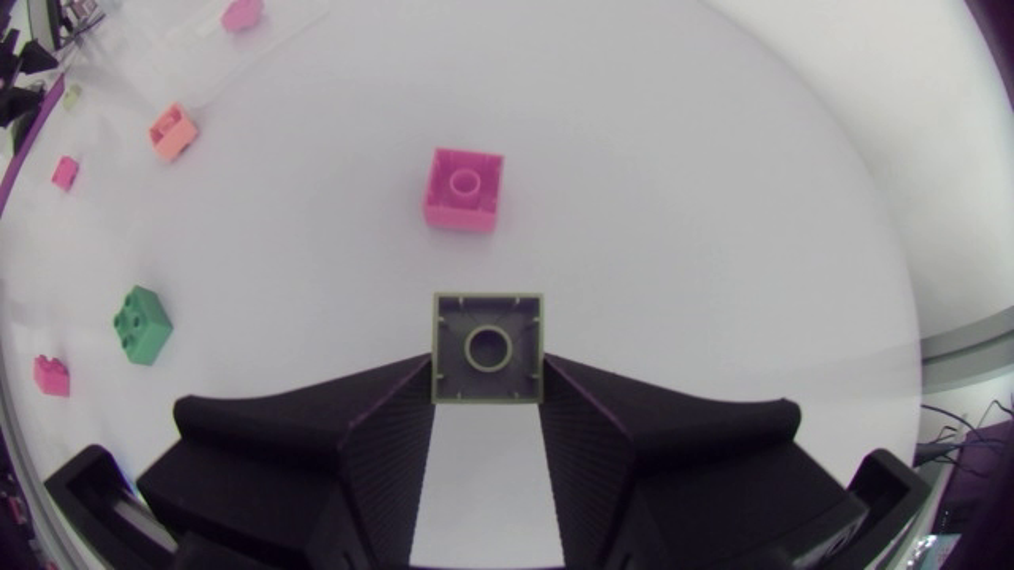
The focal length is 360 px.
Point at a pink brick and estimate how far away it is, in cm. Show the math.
Location: (463, 190)
Edges: (457, 229), (466, 152)
Span in the image = √((466 − 457)² + (229 − 152)²) = 78 px
True span ≈ 3.5 cm
Distance = focal length × true span / span in the image = 360 × 3.5 / 78 = 16.2 cm
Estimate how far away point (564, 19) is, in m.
0.229
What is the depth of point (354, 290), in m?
0.155
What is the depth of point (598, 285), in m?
0.164
